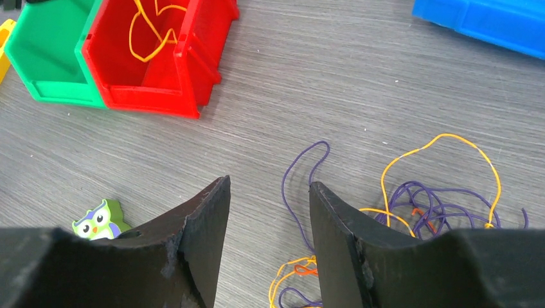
How far across, left or right, is the red bin at (189,74) from the jaws? Answer: Left by 78 millimetres
How far across, left or right, is the green owl toy at (103,224) from the jaws? Answer: Left by 175 millimetres
How far across, left or right, is the blue bin at (504,22) from the jaws? Answer: Right by 183 millimetres
How far forward until the jaws are level with the green owl toy at (103,224)? Answer: 43 millimetres
